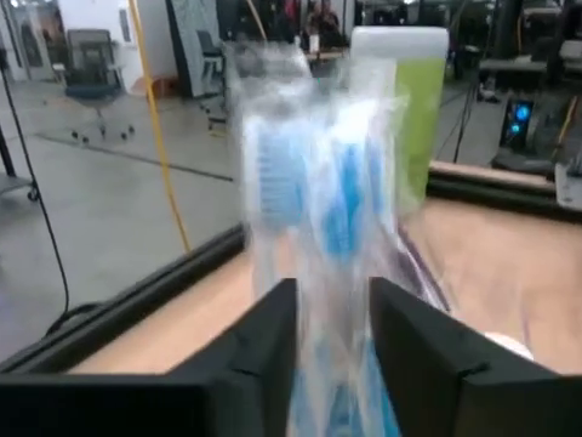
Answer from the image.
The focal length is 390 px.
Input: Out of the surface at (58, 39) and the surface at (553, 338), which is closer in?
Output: Going with the surface at (553, 338).
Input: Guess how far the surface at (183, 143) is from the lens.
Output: Estimated at 13.4 feet.
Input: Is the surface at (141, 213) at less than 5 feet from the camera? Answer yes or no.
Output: No.
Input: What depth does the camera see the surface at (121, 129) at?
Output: 14.9 feet or so.
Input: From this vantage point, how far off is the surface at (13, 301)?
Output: 5.6 feet, roughly.
